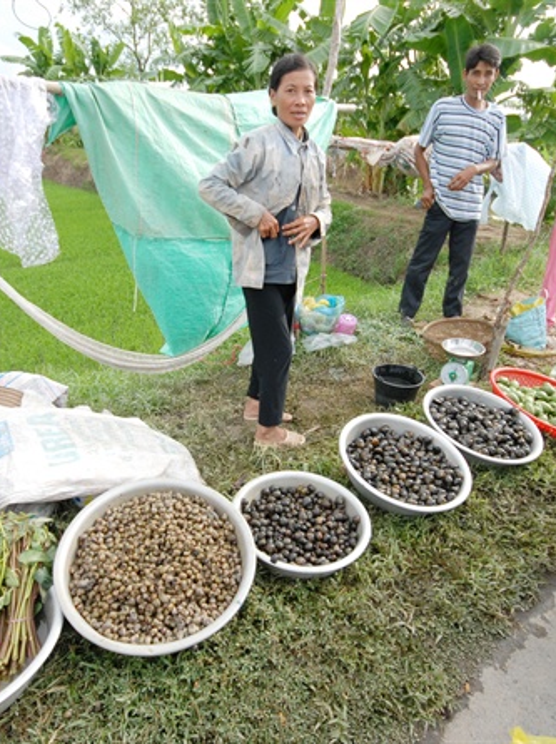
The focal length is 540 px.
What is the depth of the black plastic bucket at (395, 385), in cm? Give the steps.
Edge pixels: (373, 378), (424, 378)
Real size: about 33.3 cm
Size in the image = 424 - 373 = 51 px
Depth = focal length * real size / size in the image = 540 * 33.3 / 51 = 352.6 cm
